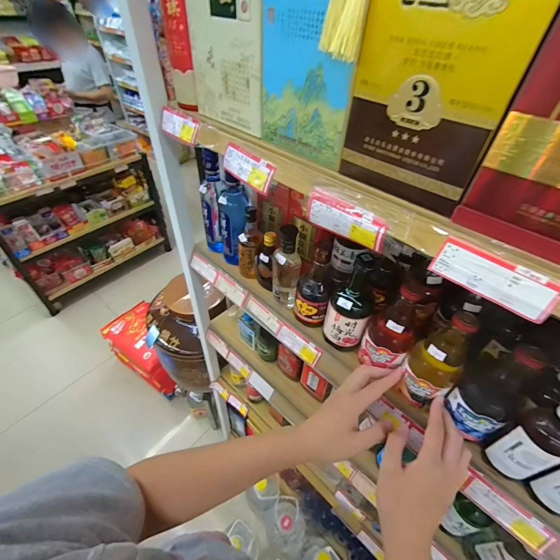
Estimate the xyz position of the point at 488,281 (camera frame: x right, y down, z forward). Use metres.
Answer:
(0.176, 0.002, 0.252)

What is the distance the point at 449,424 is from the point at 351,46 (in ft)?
1.446

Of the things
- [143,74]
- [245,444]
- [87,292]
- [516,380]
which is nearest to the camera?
[516,380]

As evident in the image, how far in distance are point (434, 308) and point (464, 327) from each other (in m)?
0.169

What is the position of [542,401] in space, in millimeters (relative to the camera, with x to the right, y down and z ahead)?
(313, 145, 355)

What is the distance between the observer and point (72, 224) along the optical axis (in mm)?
1979

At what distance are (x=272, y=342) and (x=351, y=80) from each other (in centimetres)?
61.8

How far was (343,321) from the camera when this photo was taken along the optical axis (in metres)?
0.463

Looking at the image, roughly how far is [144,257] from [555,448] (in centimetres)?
253.1

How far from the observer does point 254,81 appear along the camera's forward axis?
0.362 m

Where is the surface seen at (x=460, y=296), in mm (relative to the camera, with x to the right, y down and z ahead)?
(284, 25, 469)

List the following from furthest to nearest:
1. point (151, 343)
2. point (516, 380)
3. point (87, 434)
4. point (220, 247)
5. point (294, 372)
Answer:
point (87, 434) → point (151, 343) → point (294, 372) → point (220, 247) → point (516, 380)

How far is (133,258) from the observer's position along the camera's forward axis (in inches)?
94.21

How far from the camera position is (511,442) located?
1.160ft

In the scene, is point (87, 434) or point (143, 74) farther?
point (87, 434)

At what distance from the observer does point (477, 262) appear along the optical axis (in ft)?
0.835

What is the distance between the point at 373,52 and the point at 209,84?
0.256 metres

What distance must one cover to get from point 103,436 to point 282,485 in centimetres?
112.2

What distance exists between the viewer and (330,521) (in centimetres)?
116.9

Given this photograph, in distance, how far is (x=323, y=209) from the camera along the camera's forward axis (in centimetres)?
33.6

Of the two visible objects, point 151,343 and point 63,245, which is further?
point 63,245

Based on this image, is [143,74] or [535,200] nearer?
[535,200]

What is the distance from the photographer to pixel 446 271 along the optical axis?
269 mm
